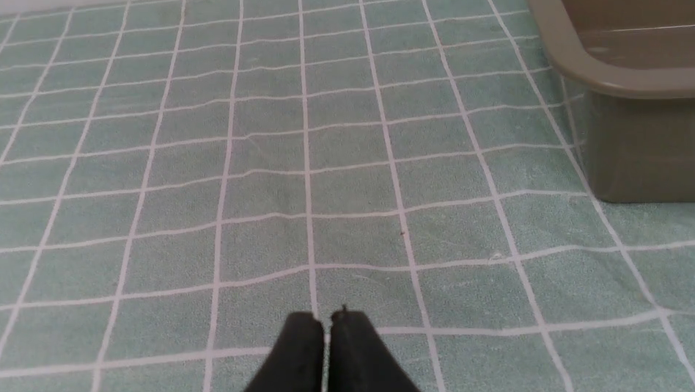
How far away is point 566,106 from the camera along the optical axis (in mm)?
384

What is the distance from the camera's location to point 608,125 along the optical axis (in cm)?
28.4

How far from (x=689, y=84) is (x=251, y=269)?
19.7 centimetres

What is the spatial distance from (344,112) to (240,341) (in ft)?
0.573

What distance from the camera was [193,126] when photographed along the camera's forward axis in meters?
0.408

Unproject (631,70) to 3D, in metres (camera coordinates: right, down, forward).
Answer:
(0.107, -0.047, 0.259)

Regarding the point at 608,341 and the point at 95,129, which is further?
the point at 95,129

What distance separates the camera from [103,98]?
0.439 meters

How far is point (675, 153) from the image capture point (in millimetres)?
292

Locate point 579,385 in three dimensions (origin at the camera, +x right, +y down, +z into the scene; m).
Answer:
(0.088, 0.072, 0.257)

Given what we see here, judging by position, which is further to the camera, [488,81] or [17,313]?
[488,81]

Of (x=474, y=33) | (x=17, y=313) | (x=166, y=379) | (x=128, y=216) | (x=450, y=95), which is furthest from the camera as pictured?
(x=474, y=33)

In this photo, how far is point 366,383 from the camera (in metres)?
0.089

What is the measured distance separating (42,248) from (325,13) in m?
0.279

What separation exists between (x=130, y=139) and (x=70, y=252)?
0.096 meters

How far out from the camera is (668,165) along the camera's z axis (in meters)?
0.300

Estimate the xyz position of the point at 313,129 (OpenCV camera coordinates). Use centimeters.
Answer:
(-2.1, -4.0, 39.7)

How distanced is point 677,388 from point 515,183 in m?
0.126

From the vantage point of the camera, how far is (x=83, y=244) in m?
0.335

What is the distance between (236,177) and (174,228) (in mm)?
47

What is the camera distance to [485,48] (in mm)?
451

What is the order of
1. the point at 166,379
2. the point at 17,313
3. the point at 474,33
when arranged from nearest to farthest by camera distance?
the point at 166,379, the point at 17,313, the point at 474,33

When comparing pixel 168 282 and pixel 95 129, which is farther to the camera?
pixel 95 129
